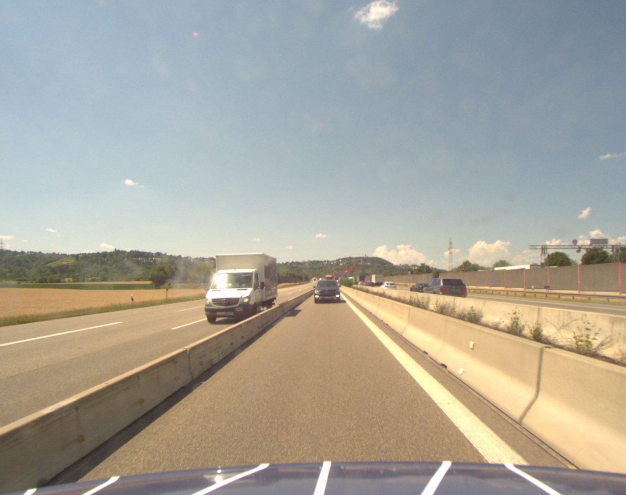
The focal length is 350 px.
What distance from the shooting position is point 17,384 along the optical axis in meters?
6.45

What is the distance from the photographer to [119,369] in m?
7.38

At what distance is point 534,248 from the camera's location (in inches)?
1973

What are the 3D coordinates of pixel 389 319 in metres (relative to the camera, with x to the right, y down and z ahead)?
(2.69, 2.53, 12.10)

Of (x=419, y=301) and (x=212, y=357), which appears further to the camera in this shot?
(x=419, y=301)

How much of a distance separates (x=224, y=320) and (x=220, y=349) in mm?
9405

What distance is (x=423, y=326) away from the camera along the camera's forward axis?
25.0 ft

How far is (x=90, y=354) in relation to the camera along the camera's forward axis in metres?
9.24

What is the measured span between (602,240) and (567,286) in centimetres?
1270

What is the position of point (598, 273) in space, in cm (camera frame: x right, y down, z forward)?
(3206, 303, 3815)

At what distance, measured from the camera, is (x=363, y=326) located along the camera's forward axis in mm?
12772

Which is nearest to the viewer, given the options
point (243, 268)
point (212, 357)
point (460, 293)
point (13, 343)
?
point (212, 357)

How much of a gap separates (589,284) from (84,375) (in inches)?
1930

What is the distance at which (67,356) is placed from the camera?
904 cm

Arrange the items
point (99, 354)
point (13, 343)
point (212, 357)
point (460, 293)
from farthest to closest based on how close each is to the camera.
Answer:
point (460, 293) → point (13, 343) → point (99, 354) → point (212, 357)

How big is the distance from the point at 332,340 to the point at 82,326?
12673 mm

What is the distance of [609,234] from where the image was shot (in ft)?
162

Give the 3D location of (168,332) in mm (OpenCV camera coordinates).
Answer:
(-5222, 3121, 12782)

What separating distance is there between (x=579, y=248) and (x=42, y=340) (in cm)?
6091

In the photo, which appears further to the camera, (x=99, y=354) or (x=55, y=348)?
(x=55, y=348)

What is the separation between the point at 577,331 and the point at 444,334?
127 inches

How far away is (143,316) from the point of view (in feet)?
65.2

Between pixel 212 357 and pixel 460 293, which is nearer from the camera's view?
pixel 212 357
